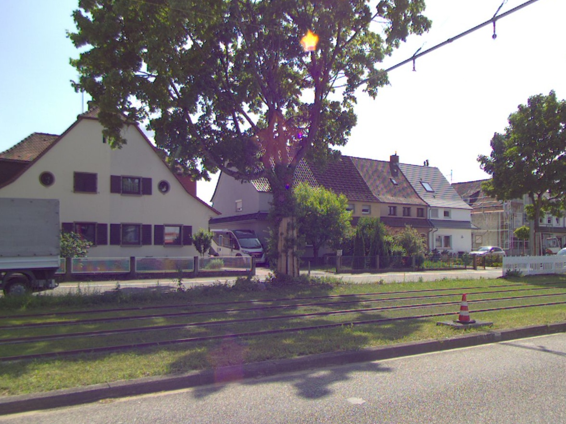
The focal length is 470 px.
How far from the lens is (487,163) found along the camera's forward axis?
27495 mm

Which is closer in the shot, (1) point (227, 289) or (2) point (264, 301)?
(2) point (264, 301)

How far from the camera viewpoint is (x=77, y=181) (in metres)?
26.7

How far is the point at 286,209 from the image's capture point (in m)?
17.8

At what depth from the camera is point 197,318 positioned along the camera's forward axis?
9.59 meters

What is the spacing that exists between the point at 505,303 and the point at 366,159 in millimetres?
38089

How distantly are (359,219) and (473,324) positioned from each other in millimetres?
26863

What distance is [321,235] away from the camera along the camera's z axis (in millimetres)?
35203

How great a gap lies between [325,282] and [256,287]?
2.86m

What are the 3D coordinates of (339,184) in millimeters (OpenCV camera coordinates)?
(5156, -2380, 43668)

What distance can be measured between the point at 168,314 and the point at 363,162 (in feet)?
133

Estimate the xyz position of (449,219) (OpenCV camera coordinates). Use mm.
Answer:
(17111, 781, 49136)

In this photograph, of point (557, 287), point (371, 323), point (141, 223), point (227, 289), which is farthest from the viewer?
point (141, 223)

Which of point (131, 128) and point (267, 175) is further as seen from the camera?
point (131, 128)

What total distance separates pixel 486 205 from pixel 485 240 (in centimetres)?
430

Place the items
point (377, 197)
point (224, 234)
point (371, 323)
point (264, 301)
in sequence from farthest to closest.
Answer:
point (377, 197)
point (224, 234)
point (264, 301)
point (371, 323)

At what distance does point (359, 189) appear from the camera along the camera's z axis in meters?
44.6

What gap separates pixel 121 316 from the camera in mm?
9723

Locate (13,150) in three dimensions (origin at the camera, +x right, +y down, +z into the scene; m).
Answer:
(-15.49, -3.39, 27.06)

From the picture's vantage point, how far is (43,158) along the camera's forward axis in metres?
25.9

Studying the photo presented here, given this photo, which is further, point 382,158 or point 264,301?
point 382,158

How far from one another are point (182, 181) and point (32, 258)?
17.1 meters

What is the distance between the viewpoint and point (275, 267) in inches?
701
